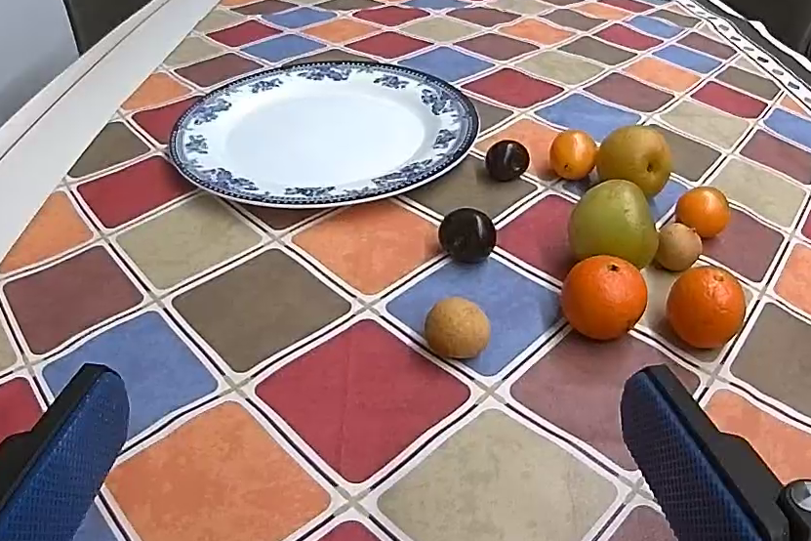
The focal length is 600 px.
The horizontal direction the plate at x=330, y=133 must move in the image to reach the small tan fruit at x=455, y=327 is right.
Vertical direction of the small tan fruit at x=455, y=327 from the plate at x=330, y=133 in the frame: down
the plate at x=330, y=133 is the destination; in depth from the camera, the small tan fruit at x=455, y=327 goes farther
